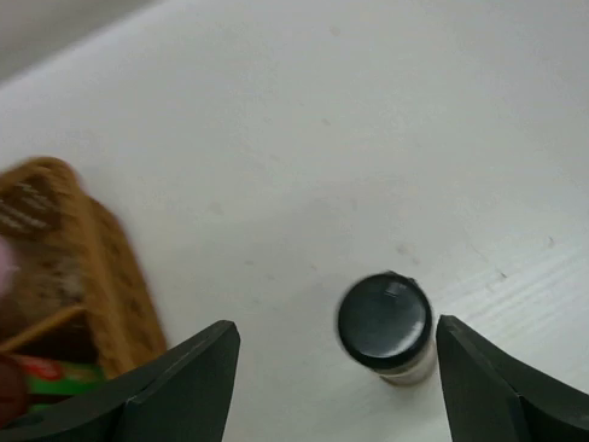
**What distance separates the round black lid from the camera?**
Roughly 197mm

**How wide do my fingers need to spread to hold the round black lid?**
Roughly 39mm

